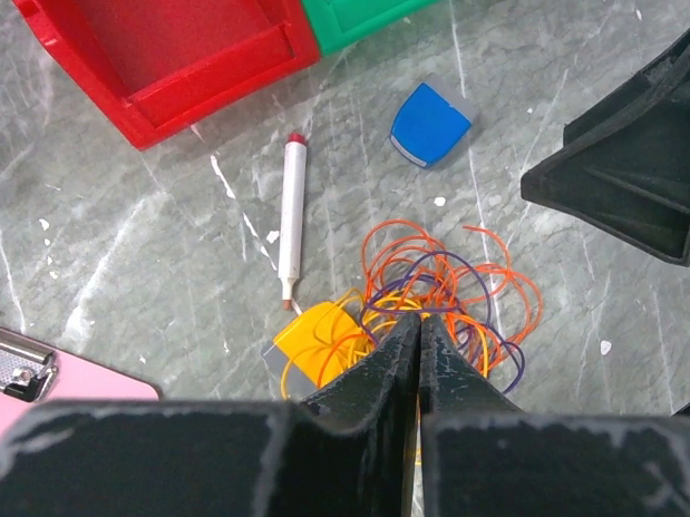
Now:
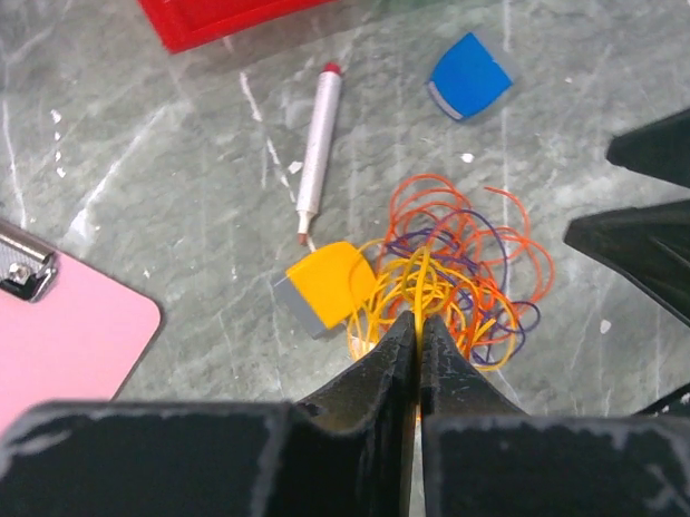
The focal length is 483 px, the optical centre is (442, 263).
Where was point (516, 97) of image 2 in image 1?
[480, 135]
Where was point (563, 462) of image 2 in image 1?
on the gripper
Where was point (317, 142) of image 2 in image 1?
[290, 209]
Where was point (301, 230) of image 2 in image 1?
[285, 296]
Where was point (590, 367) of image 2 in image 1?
[596, 390]
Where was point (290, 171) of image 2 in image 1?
[268, 240]
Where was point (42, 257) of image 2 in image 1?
[42, 358]
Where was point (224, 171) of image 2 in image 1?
[205, 250]
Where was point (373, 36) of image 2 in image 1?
[332, 101]
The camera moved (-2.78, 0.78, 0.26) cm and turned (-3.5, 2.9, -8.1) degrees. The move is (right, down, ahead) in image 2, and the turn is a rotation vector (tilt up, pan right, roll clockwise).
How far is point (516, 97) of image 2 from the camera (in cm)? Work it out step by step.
In image 1: (480, 135)
Lens distortion: small
Corrected for the turn = (480, 135) rotated by (3.5, -2.9, 8.1) degrees = (476, 109)
Shift in x = 476 - 516 = -40 px
Pixels from centre = 476 - 442 = 34 px
Depth = (focal length · move right - pixels from centre · move ahead) / shift = (483 · (-2.78) - 34 · 0.26) / (-40) = (-1342.74 - 8.84) / (-40) = -1351.58 / (-40) = 33.8 cm
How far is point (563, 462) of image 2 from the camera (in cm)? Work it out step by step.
In image 1: it moves with the camera, so can't triangulate
Estimated depth ≈ 3.2 cm
